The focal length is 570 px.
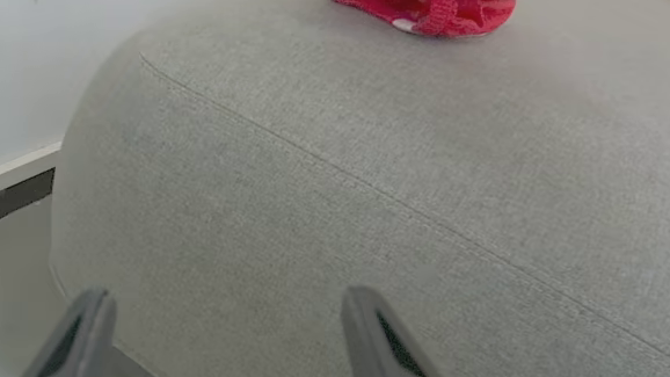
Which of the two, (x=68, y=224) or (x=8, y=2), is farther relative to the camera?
(x=8, y=2)

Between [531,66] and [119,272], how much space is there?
33.0cm

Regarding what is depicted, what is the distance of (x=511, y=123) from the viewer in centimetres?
37.9

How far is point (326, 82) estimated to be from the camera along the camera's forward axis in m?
0.365

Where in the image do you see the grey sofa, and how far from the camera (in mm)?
(515, 202), 331 mm

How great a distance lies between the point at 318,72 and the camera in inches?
14.58

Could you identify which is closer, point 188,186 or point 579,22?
point 188,186

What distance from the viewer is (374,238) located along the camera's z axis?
31.7 cm

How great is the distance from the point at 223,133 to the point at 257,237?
0.066m

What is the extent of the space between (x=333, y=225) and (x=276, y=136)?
6.3 cm

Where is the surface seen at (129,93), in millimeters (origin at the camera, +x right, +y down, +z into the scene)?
(-133, -63, 361)

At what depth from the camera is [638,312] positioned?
305mm

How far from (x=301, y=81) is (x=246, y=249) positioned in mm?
109

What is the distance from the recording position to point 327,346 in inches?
12.86

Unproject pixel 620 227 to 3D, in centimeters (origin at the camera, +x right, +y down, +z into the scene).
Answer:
(14.9, 2.3, 33.5)

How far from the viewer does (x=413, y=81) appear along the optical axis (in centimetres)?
38.7

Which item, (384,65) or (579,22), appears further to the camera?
(579,22)

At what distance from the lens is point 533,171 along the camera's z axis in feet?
1.151
